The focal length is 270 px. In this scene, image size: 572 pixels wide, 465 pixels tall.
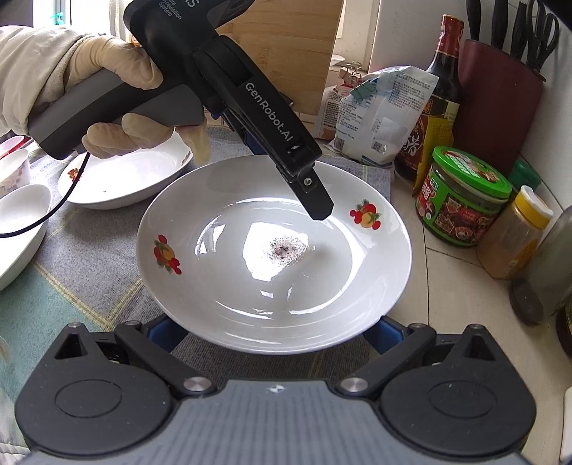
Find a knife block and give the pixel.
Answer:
(497,106)

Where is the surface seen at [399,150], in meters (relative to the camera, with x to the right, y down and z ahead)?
(0.157, -0.124, 0.303)

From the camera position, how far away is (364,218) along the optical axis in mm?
185

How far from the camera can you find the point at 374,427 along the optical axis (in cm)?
4.1

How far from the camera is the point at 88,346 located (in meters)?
0.06

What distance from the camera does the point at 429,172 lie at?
0.835 ft

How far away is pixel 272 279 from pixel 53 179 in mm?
388

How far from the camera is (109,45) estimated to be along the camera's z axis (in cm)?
9.7

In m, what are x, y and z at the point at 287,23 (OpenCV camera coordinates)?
(0.015, -0.321, 0.286)

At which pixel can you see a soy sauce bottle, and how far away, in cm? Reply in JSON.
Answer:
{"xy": [434, 106], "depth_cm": 25.2}

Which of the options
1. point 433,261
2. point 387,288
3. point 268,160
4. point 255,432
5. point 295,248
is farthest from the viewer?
point 433,261

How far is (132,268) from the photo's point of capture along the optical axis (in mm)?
200

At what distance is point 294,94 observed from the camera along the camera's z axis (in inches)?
13.14

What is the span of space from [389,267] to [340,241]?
0.05 metres

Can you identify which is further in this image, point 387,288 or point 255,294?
point 255,294

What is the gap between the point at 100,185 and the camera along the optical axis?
27.1cm

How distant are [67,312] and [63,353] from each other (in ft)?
0.47

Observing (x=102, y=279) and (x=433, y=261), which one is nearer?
(x=102, y=279)

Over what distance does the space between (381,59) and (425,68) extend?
0.240ft
